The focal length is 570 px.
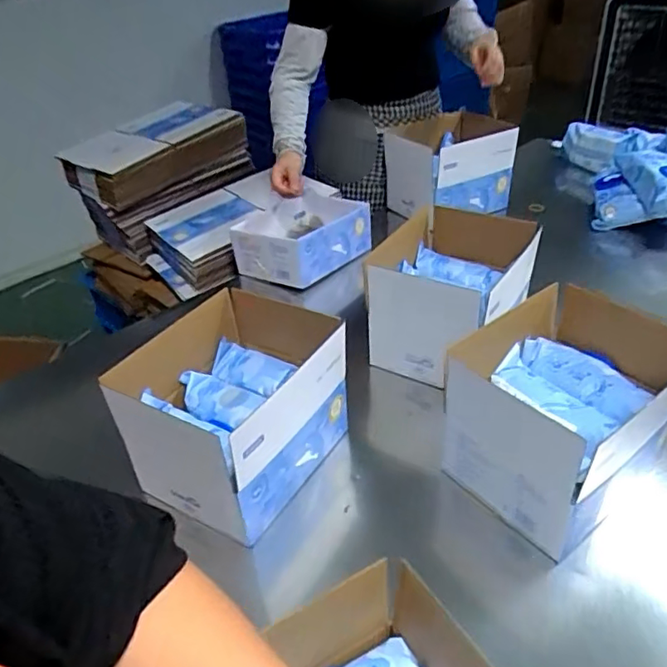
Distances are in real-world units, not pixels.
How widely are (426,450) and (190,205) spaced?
953 millimetres

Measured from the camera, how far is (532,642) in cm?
79.4

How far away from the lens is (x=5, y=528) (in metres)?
0.26

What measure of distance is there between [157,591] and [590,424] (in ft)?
1.91

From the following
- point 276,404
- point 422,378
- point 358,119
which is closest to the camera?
point 276,404

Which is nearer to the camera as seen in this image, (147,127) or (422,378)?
(422,378)

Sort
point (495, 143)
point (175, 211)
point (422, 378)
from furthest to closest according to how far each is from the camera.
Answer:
point (175, 211), point (495, 143), point (422, 378)

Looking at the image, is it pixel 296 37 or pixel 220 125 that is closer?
pixel 296 37

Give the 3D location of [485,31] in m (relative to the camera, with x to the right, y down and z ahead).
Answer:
(0.392, -0.776, 1.479)

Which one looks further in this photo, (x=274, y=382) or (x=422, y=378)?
(x=422, y=378)

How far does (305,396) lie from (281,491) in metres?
0.14

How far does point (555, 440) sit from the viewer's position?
1.998 ft

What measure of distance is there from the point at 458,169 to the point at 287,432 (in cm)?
89.0

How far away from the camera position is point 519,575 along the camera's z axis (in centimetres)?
76.2

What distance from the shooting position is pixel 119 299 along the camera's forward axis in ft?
5.32

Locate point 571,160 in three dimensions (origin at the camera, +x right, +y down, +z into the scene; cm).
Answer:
(74.3, -54.0, 179.5)

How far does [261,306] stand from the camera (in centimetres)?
83.3

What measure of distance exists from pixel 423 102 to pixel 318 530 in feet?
3.44

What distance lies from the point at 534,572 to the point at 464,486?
13.4cm

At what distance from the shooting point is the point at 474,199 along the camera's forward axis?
1.38 meters

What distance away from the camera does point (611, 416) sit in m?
0.74

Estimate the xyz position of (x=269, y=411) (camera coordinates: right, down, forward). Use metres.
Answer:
(-0.075, 0.092, 0.672)

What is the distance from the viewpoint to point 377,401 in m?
1.03
